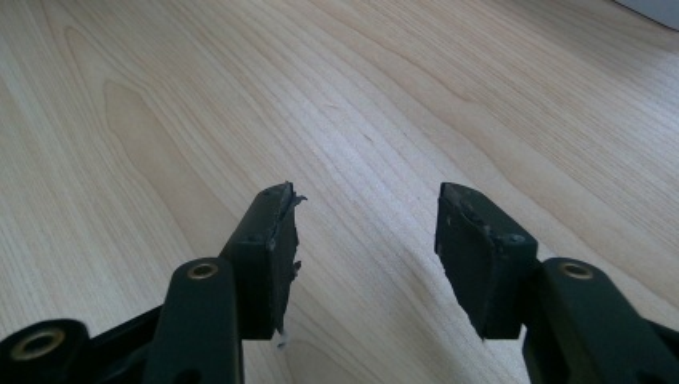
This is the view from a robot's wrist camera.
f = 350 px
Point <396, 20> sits 186 mm from the camera.
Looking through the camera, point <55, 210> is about 167 mm away.
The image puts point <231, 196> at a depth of 159 mm.
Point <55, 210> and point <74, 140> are 39 mm apart.
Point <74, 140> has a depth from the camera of 181 mm.
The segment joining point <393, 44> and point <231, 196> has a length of 113 mm.
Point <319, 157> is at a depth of 161 mm.
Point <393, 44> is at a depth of 181 mm.
